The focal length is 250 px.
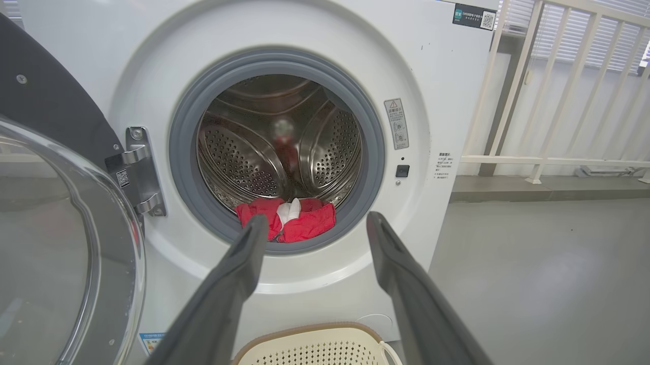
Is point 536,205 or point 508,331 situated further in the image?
point 536,205

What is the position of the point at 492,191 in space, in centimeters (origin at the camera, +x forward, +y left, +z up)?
(143.7, -97.9, 2.3)

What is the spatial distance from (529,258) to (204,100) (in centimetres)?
124.7

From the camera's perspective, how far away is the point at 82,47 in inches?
10.77

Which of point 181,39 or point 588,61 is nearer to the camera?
point 181,39

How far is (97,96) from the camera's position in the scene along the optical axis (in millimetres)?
296

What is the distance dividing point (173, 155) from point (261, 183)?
433 millimetres

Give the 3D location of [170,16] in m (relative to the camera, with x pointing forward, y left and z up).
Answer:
(0.278, 0.180, 0.208)

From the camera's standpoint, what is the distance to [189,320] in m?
0.061

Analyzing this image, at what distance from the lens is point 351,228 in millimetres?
458

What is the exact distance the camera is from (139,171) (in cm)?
34.4

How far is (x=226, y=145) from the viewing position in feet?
2.365

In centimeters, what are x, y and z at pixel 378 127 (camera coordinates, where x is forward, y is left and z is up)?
(38.7, -8.2, 10.6)

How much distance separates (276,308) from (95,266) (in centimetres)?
31.4

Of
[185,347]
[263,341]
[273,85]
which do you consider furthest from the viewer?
[273,85]

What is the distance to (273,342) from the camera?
0.484m

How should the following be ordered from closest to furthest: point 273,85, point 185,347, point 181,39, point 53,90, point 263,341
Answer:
point 185,347, point 53,90, point 181,39, point 263,341, point 273,85

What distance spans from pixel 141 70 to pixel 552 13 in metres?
1.845

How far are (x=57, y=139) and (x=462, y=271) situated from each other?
3.504 ft

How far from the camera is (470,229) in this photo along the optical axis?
117.3cm

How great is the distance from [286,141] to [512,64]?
1.482 m

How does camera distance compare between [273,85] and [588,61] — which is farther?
[588,61]

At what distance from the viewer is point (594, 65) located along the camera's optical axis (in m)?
1.335
